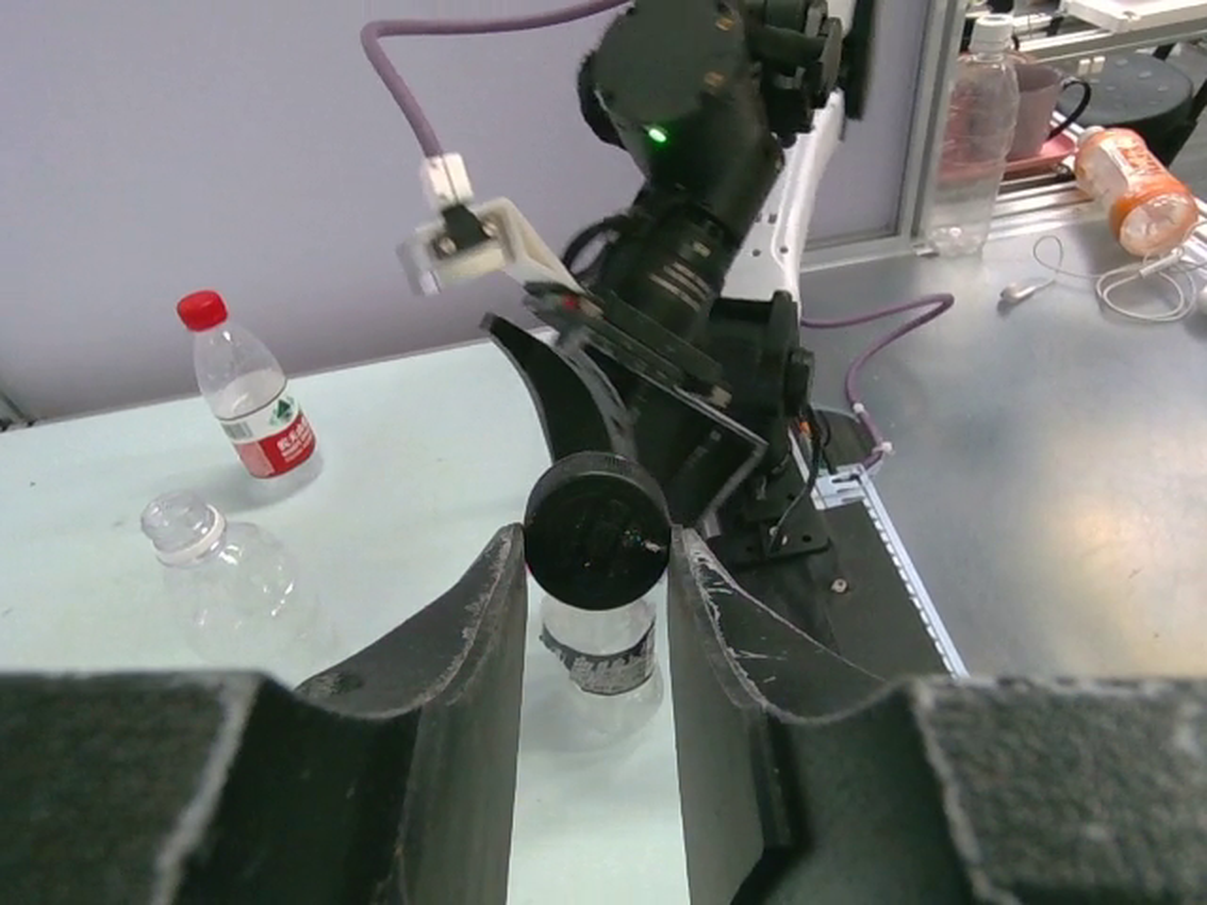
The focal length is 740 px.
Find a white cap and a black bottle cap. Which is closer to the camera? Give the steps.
White cap: pixel (991, 36), depth ≈ 64.9 cm
Black bottle cap: pixel (596, 523), depth ≈ 14.0 cm
Comparison: 14.0 < 64.9
Closer to the camera: black bottle cap
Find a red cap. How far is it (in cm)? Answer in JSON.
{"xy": [202, 310], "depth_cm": 53.4}
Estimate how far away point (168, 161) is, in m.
0.669
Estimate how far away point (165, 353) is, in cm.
80.6
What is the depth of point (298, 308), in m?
0.785
